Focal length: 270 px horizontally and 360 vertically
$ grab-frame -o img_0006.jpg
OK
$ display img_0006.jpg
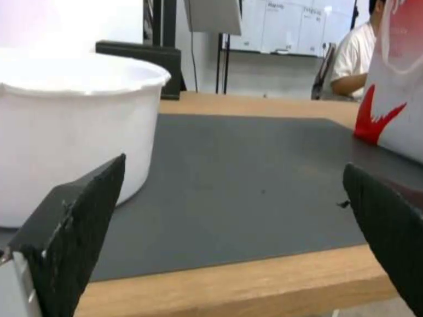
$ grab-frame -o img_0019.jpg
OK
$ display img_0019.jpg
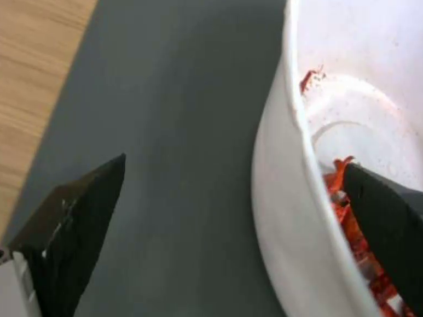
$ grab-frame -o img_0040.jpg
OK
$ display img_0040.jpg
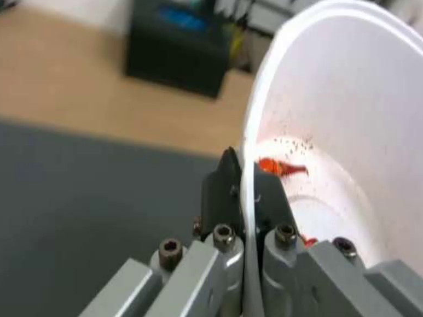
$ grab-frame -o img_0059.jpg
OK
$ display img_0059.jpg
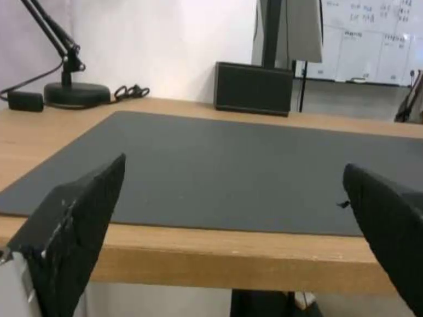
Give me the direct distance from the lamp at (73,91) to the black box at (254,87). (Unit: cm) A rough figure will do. Somewhere around 46cm.
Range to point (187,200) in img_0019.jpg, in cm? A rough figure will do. Roughly 20cm.
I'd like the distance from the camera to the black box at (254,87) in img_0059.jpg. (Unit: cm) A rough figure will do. The camera is 73cm from the black box at (254,87) in img_0059.jpg.
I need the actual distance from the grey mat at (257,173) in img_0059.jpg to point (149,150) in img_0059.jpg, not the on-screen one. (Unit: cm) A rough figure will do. approx 16cm
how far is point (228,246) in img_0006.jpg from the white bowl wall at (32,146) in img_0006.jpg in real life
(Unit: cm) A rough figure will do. The distance is about 18cm.
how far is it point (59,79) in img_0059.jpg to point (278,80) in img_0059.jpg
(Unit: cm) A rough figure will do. I get 64cm.
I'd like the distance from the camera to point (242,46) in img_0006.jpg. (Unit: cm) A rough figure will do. I'd estimate 290cm.
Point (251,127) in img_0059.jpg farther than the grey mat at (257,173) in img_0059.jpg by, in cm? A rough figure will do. Roughly 23cm farther from the camera.
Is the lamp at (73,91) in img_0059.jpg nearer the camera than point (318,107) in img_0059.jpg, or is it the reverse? The lamp at (73,91) in img_0059.jpg is nearer.
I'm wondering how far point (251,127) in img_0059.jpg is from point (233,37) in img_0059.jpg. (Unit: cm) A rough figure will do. About 33cm.
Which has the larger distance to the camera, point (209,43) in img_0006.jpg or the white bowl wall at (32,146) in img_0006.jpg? Point (209,43) in img_0006.jpg is the farther one.
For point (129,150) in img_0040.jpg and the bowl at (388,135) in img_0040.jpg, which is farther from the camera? Point (129,150) in img_0040.jpg is further away.
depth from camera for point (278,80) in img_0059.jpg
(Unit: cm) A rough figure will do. 73cm or so.
